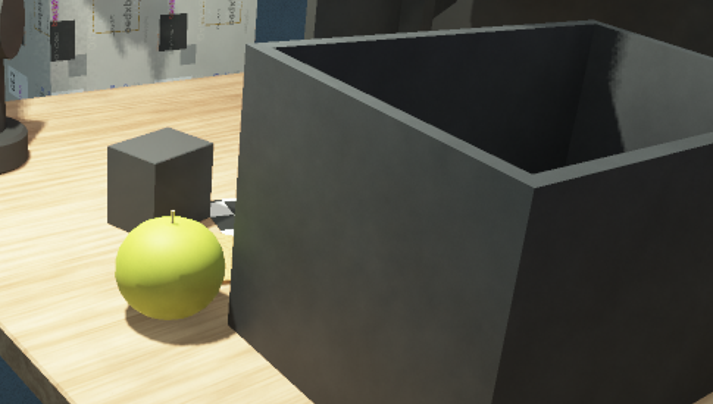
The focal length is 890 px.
Pick the nearer of the surface at (406, 138) and the surface at (532, 150).
surface at (406, 138)
Which sits further from the lens, the surface at (663, 388) or the box at pixel (159, 178)?
box at pixel (159, 178)
Between the surface at (124, 163) and the surface at (337, 159), what's closest to the camera?
surface at (337, 159)
Report the depth value at the surface at (291, 191). Use centimetres. No need to be exact. Digits only.
59
In this picture, how far from the camera is the surface at (310, 31)? Use centimetres. No need to be exact. Digits only.
73
Distance of the surface at (291, 191) relative to the box at pixel (159, 178)? Use centimetres. No need to be exact. Digits only.
23
